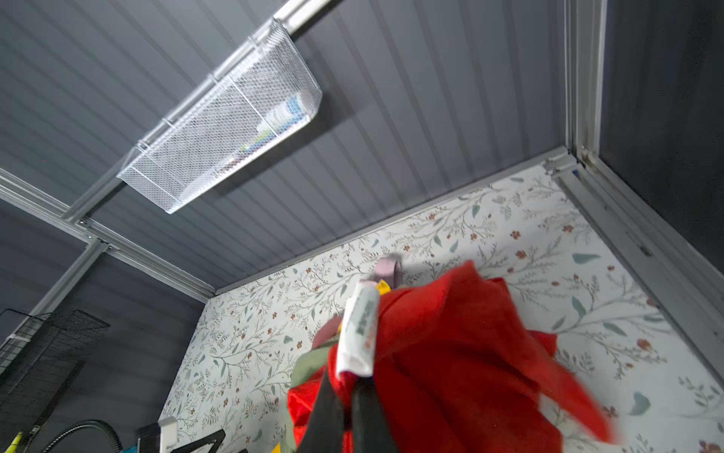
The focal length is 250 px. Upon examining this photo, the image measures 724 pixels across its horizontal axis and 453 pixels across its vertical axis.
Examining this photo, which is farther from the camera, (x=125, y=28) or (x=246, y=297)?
(x=246, y=297)

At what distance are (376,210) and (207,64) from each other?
464mm

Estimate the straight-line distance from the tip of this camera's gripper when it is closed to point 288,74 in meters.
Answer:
0.383

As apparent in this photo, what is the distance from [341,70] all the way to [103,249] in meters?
0.849

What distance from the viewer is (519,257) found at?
440mm

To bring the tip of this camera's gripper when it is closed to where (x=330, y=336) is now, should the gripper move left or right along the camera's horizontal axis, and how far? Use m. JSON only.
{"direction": "left", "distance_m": 0.035}

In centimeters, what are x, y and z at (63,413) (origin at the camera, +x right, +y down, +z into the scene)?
(-68.3, 43.3, 60.7)

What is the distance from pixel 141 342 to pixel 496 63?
113.2cm

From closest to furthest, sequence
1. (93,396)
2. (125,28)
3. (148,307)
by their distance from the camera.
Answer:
1. (125,28)
2. (93,396)
3. (148,307)

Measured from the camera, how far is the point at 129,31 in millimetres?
419

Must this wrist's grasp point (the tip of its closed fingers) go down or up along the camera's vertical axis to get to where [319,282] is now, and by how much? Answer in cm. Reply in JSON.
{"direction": "down", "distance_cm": 10.3}

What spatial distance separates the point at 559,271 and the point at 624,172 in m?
0.231

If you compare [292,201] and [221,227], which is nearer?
[292,201]

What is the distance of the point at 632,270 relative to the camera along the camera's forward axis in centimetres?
36.0

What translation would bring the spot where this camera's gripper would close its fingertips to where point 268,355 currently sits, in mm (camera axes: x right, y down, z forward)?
(-200, 264, 540)

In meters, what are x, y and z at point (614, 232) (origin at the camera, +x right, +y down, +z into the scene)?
(0.417, 0.018, 0.397)

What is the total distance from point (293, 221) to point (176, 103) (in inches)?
14.29

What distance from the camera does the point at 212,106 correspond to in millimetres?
406

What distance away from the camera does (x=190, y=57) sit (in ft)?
1.456

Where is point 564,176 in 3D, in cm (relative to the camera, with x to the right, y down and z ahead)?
(42.0, -8.1, 49.3)

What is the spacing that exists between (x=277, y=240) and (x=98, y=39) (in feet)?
1.763

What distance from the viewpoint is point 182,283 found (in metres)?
0.922

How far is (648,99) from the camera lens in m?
0.344

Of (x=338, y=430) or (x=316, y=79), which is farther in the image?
(x=316, y=79)

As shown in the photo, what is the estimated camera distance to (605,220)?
1.354ft

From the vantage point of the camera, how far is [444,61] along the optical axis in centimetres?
43.6

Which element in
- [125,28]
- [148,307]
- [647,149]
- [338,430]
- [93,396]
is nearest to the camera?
[338,430]
